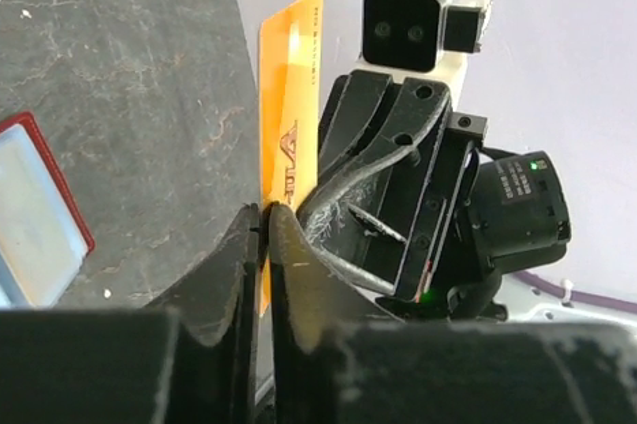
Looking at the image, how far left or right of the fingertips is the yellow credit card? Answer in a sentence. Answer: To be in line with the yellow credit card, the fingertips should slide 0.007 metres right.
How far ahead along the tool axis is the yellow credit card from the TCP? Answer in a sentence. Answer: The gripper's remaining advance to be level with the yellow credit card is 0.034 metres.
